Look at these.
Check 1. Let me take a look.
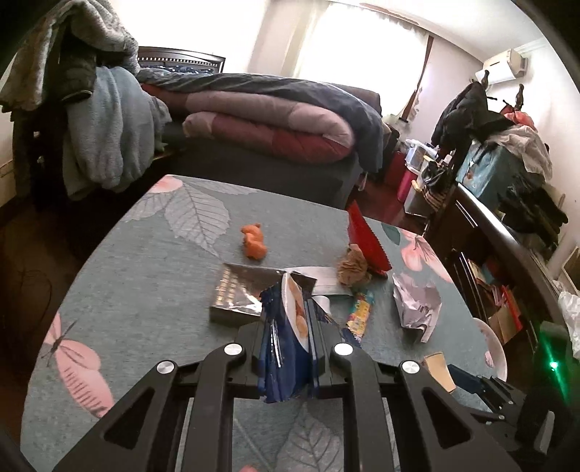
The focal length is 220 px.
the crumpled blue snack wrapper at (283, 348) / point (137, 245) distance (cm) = 22.7
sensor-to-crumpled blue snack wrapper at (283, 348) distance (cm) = 8.4
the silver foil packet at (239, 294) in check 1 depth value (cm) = 18.7
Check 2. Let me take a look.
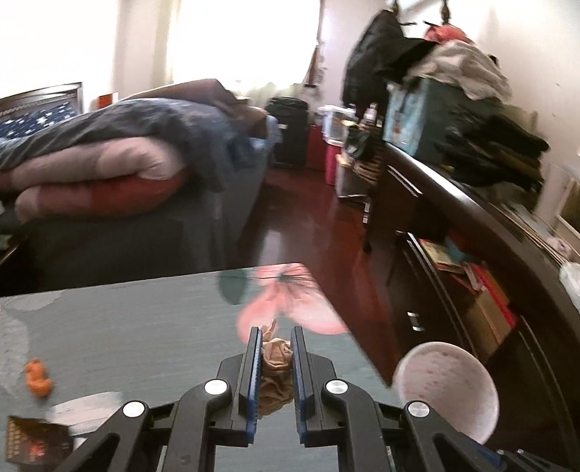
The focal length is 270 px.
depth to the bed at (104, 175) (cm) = 45.4
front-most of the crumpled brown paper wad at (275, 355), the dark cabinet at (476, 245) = crumpled brown paper wad
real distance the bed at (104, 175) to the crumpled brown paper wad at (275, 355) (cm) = 54.5
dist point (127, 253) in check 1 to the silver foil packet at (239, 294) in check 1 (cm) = 14.7
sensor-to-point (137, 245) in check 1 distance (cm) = 22.1
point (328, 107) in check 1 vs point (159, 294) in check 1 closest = point (159, 294) in check 1
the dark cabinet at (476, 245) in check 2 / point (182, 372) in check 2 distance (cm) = 66.5
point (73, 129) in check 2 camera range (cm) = 44.6
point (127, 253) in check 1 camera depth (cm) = 20.6
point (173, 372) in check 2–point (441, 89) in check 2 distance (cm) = 111.3
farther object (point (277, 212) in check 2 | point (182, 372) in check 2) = point (277, 212) in check 2
